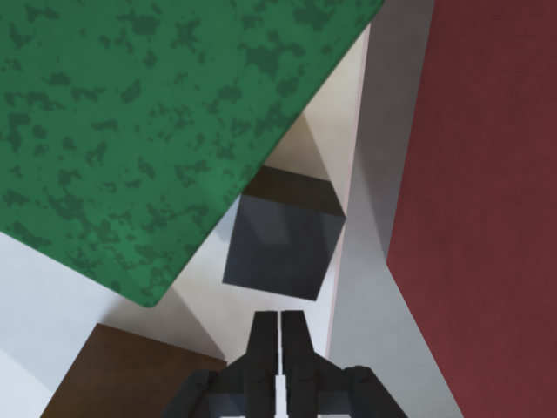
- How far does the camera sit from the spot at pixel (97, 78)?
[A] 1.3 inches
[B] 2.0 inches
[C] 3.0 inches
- C
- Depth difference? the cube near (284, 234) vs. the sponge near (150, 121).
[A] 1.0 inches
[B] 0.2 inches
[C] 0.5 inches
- A
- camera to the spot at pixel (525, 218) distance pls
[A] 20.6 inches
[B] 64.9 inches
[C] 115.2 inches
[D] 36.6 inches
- A
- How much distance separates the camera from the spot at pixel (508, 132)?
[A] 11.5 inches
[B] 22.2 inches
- B
